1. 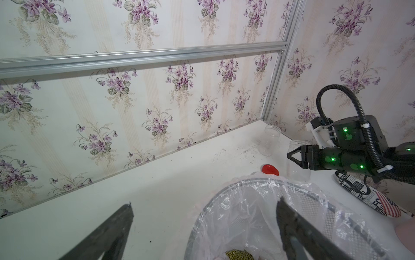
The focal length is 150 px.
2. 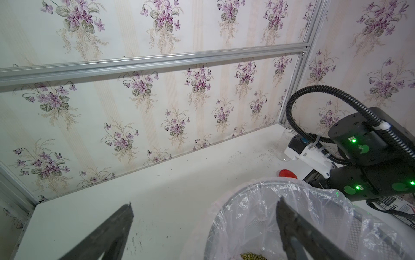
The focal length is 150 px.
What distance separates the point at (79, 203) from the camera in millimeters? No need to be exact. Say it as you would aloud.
four hundred seventy-five millimetres

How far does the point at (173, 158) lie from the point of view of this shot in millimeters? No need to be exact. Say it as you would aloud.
six hundred seventy-two millimetres

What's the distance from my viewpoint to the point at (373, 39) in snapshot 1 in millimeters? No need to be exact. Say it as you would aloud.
four hundred ninety-nine millimetres

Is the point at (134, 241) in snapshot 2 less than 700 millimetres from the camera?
yep

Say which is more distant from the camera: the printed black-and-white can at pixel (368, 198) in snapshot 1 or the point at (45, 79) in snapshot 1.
the printed black-and-white can at pixel (368, 198) in snapshot 1

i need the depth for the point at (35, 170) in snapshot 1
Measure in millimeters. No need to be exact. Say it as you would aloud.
four hundred thirty-four millimetres

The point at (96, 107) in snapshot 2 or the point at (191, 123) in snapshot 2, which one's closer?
the point at (96, 107) in snapshot 2

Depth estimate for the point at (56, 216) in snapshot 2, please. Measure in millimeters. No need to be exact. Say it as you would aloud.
four hundred forty-four millimetres

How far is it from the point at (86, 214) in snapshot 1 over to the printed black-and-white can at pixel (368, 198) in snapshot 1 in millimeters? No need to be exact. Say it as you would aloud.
nine hundred two millimetres

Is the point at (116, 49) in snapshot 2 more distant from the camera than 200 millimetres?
yep

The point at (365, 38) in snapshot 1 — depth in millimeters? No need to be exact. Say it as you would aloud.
five hundred thirteen millimetres

